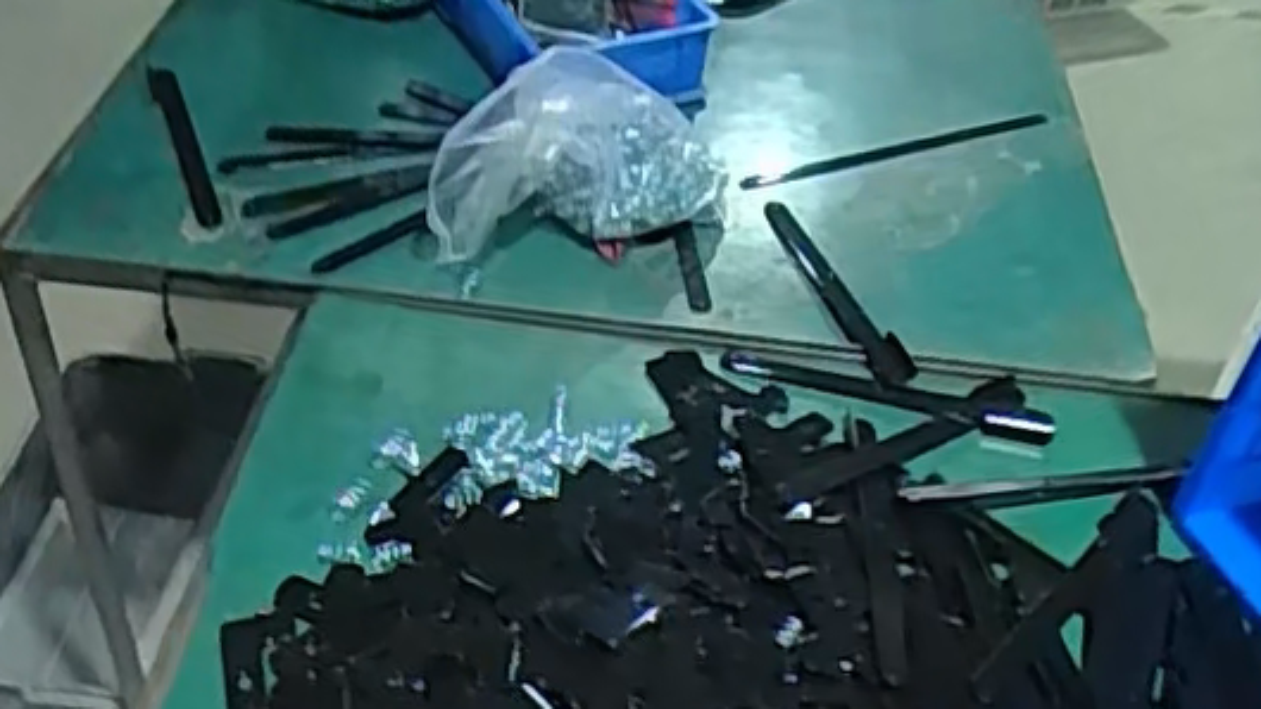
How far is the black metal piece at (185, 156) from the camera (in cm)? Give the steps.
Endpoints: (156, 67), (214, 228)
Physical size: about 13.6 cm
Apparent size = sqrt((214 - 156)^2 + (228 - 67)^2) = 171 px
Focal length: about 1330 px
Distance from the camera = focal length * physical size / apparent size = 1330 * 13.6 / 171 = 105.8 cm
